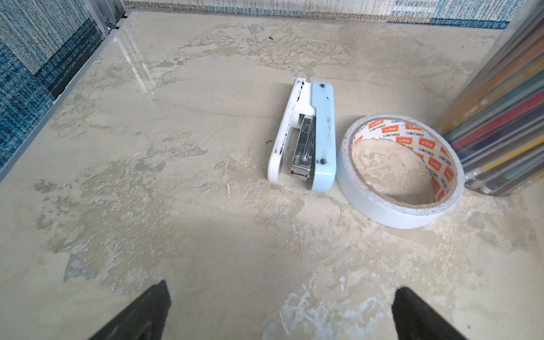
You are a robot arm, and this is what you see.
Looking through the camera, the surface at (269, 305) is about 146 millimetres away.
Of the surface at (344, 47) and the stapler at (302, 134), the one with the larger depth is the surface at (344, 47).
The surface at (136, 293) is at a depth of 152 millimetres.
Judging by eye, the surface at (66, 255) is 166 millimetres from the camera.
The surface at (15, 207) and the surface at (264, 287) differ in depth, and the closer of them is the surface at (264, 287).
The distance from the camera to the surface at (109, 209) is 182 millimetres.
Measured in 3D, the distance from the stapler at (302, 134) to the surface at (136, 293) is 152 millimetres.
From the surface at (109, 209) to the surface at (344, 47) it is 299 millimetres.
